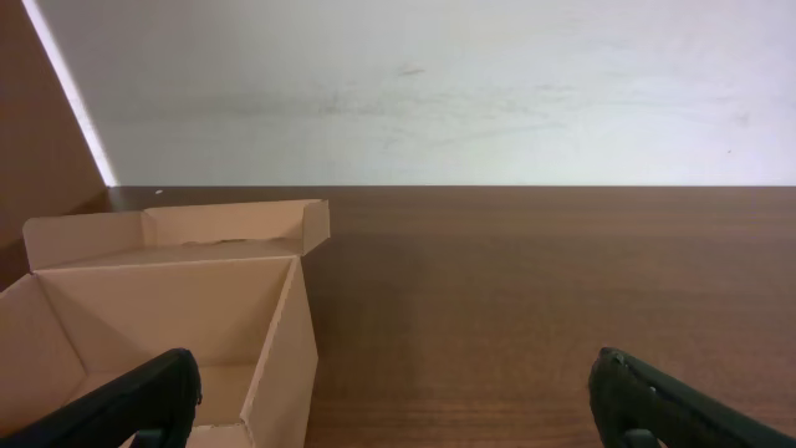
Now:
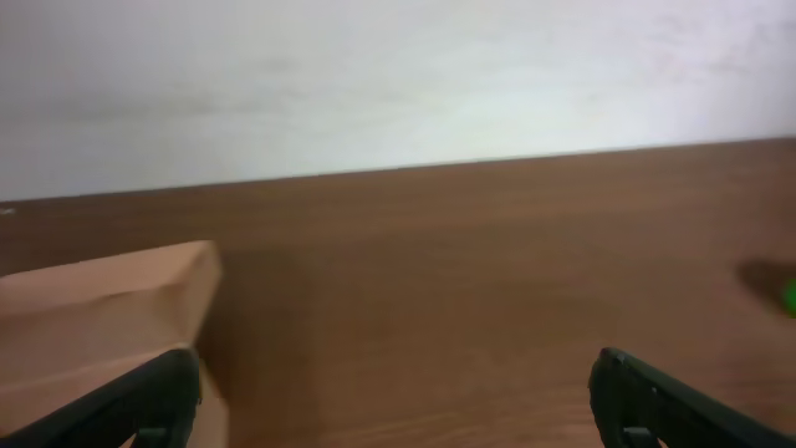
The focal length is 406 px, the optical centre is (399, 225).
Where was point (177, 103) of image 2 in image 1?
[310, 105]
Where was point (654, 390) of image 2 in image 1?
on the gripper
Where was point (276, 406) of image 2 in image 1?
[369, 364]
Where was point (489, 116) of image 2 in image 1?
[611, 135]
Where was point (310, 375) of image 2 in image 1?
[408, 342]
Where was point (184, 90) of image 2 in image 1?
[319, 92]
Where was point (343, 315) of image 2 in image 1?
[447, 295]
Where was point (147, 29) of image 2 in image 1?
[300, 36]
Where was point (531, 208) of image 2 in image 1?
[663, 225]
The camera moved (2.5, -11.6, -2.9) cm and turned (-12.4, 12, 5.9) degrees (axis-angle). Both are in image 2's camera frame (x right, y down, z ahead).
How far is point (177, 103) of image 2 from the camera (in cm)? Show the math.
Same point in image 1: (310, 105)
Lens distortion: small
Corrected for the turn = (310, 105) rotated by (12.4, -12, -5.9) degrees = (181, 3)
Disparity in y = 3 - 103 = -100 px
Pixels from centre = 3 - 225 = -222 px
Depth = (focal length * move down - pixels from centre * move ahead) / disparity = (406 * (-11.6) - (-222) * (-2.9)) / (-100) = (-4709.6 - 643.8) / (-100) = -5353.4 / (-100) = 53.5 cm
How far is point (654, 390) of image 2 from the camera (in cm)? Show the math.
Same point in image 1: it moves with the camera, so can't triangulate
Depth by eye ≈ 7.3 cm
